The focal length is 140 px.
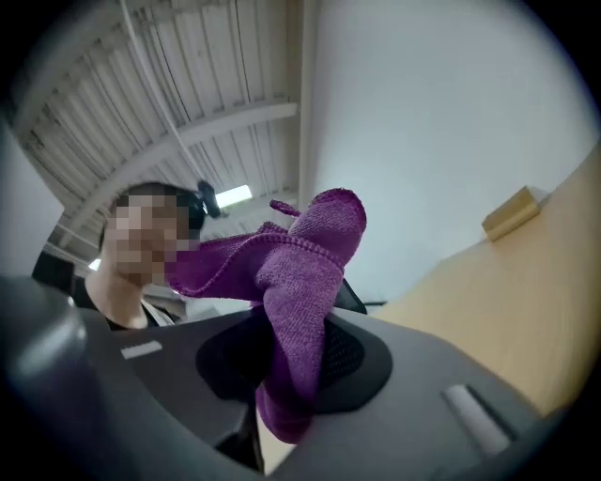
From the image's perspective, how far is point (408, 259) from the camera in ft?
2.99

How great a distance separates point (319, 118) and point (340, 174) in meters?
0.66

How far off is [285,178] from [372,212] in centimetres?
203.4

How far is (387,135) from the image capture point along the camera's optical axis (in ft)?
2.30

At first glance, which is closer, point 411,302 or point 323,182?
point 411,302

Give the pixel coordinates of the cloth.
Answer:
[295,281]

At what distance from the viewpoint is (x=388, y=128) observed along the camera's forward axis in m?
0.67

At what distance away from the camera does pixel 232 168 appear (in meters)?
2.04

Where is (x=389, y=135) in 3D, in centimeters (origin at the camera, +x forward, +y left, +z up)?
(68.9, -55.3, 63.1)

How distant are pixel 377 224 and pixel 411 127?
30.48 inches

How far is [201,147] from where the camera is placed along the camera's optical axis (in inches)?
59.43

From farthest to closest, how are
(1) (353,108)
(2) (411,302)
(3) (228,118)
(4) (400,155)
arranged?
(3) (228,118) > (1) (353,108) > (4) (400,155) > (2) (411,302)

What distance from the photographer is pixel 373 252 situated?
1315 millimetres

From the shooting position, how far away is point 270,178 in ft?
8.35

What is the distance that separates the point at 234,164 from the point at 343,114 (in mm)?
1761

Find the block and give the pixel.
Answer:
(512, 211)

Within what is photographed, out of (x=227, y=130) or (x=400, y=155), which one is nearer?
(x=400, y=155)

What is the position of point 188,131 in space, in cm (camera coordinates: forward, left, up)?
(107.9, 120.6, 114.4)

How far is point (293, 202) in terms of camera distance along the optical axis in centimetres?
311.4
